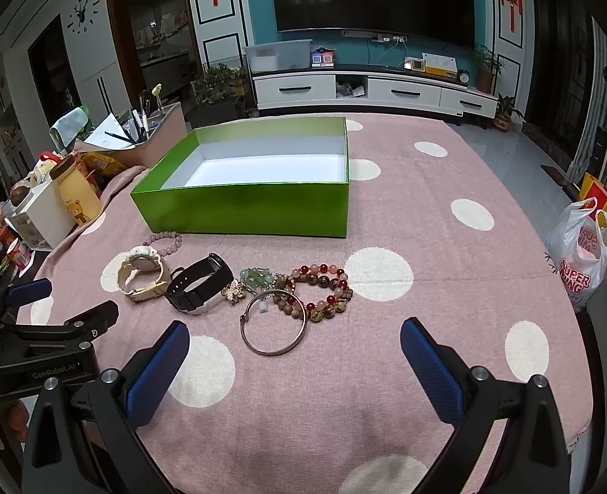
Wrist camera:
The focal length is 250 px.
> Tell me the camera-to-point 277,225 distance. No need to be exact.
around 29 cm
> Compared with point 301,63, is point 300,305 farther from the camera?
no
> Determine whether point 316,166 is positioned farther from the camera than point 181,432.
yes
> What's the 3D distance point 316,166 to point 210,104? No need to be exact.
around 176 cm
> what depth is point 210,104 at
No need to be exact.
around 165 cm
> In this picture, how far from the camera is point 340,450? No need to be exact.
around 14 cm
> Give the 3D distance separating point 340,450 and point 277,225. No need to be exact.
around 23 cm
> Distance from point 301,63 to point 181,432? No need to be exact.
around 201 cm
